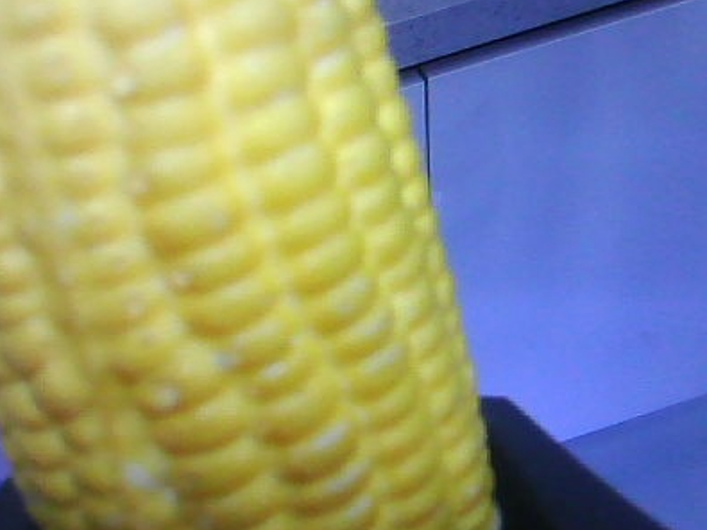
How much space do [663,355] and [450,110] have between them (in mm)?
555

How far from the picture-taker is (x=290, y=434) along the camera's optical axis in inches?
3.14

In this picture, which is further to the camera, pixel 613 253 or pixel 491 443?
pixel 613 253

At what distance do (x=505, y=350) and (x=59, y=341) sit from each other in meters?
0.950

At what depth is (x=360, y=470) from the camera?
3.29 inches

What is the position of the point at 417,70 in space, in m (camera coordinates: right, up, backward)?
(0.047, 0.144, -0.660)

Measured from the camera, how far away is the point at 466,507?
0.306 feet

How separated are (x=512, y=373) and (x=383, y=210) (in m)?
0.998

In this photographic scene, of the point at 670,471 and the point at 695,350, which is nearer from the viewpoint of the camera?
the point at 695,350

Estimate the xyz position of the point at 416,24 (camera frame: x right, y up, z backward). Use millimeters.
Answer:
(43, 165, -612)

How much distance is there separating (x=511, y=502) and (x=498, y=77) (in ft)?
2.043

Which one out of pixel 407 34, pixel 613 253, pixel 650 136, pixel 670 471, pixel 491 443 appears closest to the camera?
pixel 491 443

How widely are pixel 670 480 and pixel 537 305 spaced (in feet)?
1.582

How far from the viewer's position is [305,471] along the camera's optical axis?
0.081m

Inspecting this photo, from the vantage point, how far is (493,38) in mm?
646

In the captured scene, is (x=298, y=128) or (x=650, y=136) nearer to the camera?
(x=298, y=128)

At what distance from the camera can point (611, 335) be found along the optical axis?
3.370 feet

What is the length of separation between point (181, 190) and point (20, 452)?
3.3cm

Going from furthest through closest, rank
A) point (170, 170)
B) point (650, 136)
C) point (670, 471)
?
point (670, 471) → point (650, 136) → point (170, 170)

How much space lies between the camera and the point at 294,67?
2.93 inches

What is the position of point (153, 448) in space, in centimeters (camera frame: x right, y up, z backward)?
(-1.8, -1.6, -7.8)

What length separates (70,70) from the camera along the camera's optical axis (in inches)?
2.71

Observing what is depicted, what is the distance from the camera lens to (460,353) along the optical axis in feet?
0.308
